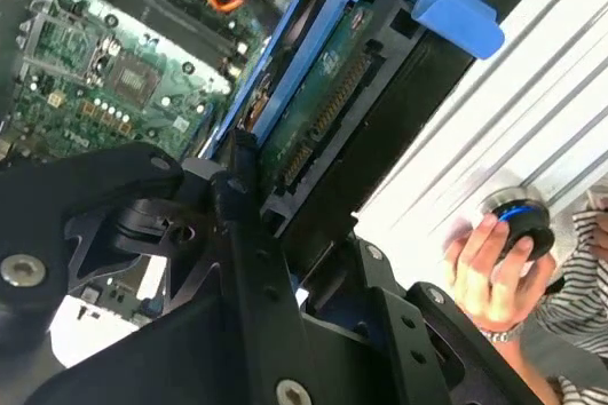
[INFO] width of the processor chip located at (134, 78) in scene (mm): 40
